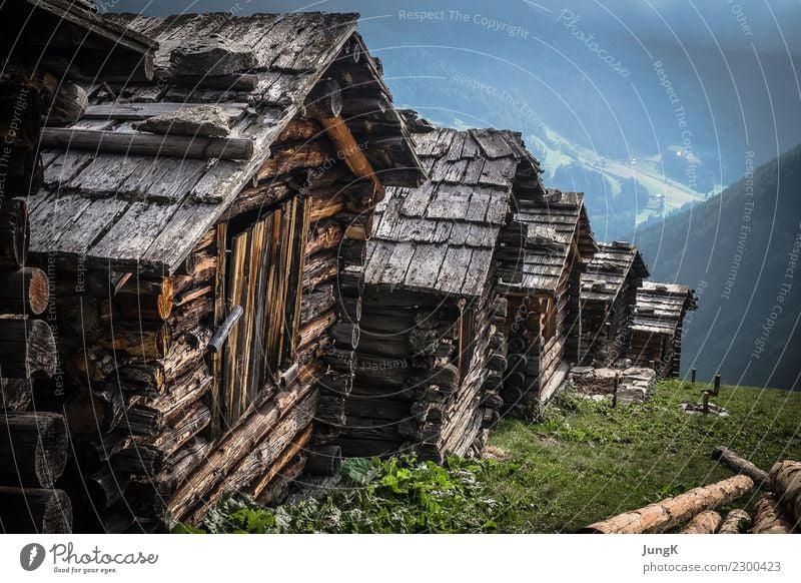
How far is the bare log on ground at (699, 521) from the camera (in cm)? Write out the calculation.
Opposite edges: (681, 529), (717, 529)
Actual span ≈ 31.0 cm
Span in the image = 717 − 681 = 36 px
Focal length ≈ 720 px
Depth = focal length × actual span / span in the image = 720 × 31.0 / 36 = 620.0 cm
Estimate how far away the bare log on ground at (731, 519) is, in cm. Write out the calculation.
Opposite edges: (718, 525), (750, 525)
Actual span ≈ 27.0 cm
Span in the image = 750 − 718 = 32 px
Depth = focal length × actual span / span in the image = 720 × 27.0 / 32 = 607.5 cm
